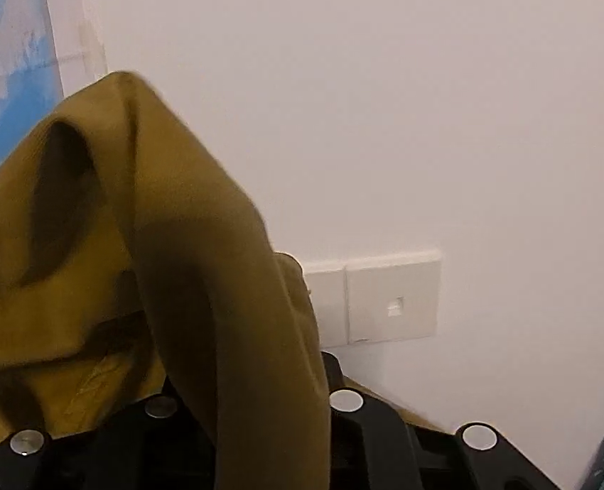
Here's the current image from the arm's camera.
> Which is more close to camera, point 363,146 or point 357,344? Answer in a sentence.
Point 363,146 is closer.
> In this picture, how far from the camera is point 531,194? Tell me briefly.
Roughly 363 millimeters.
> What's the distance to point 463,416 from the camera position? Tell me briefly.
Depth: 456 millimeters.
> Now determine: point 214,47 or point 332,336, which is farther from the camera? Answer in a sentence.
Point 332,336 is the farther one.
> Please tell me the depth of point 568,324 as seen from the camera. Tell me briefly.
Roughly 426 millimeters.
